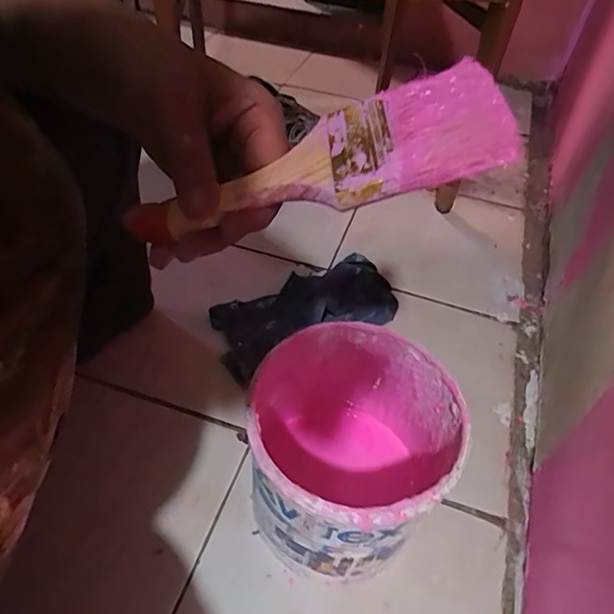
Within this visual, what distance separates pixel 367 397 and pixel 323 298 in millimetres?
176

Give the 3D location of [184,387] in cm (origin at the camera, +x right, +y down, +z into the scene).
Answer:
(-15.2, 10.0, 60.6)

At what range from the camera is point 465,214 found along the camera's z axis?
2.815 feet

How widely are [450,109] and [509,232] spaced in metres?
0.699

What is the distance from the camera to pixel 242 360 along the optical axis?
2.016 feet

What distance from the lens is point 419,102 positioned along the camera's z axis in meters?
0.209

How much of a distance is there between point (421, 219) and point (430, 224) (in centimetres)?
1.8

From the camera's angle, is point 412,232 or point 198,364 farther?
point 412,232

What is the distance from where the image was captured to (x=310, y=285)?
2.296ft

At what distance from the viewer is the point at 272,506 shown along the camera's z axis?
1.324 feet

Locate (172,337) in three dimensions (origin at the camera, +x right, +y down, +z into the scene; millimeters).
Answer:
(-178, 40, 645)

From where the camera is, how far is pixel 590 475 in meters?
0.497

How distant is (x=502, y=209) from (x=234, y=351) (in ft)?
1.818

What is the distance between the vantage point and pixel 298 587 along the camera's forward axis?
1.540ft

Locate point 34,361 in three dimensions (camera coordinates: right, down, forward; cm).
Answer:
(-12.9, 2.6, 23.2)

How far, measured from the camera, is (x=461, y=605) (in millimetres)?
469

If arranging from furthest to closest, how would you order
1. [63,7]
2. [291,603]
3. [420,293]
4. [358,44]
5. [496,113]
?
[358,44]
[420,293]
[291,603]
[63,7]
[496,113]

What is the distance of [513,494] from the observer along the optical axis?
543mm

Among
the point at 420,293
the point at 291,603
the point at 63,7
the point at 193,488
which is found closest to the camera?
the point at 63,7

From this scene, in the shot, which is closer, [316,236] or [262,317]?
[262,317]

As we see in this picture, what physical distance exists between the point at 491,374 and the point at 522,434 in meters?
0.085

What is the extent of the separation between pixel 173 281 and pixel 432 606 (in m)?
0.550

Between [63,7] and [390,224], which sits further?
[390,224]
